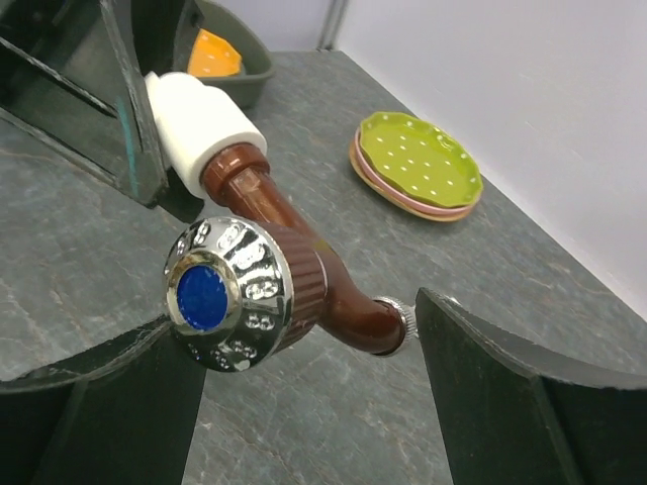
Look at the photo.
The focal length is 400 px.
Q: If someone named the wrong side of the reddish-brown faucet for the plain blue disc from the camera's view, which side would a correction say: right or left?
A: left
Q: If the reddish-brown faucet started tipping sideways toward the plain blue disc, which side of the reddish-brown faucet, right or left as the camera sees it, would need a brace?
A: left
